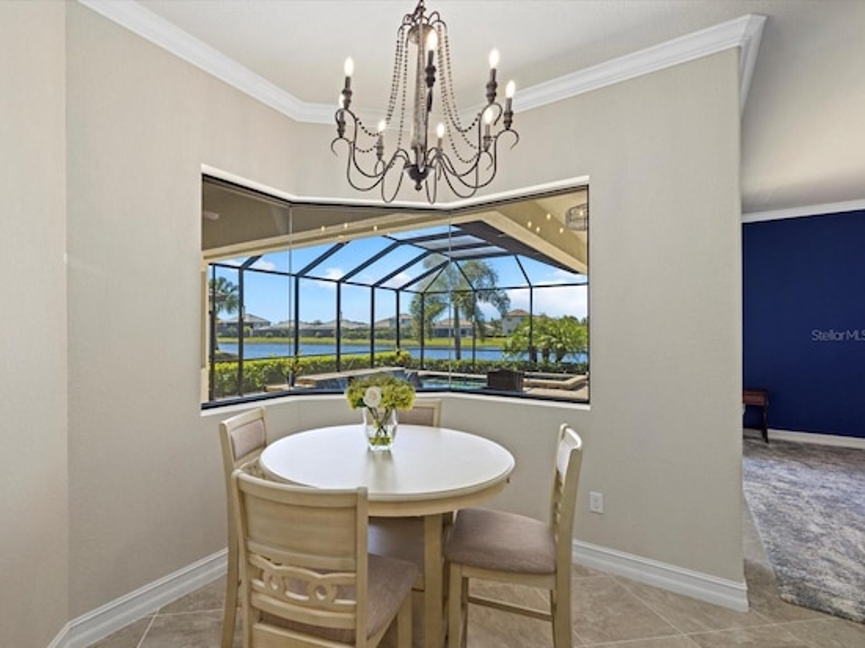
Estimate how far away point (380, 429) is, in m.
2.115
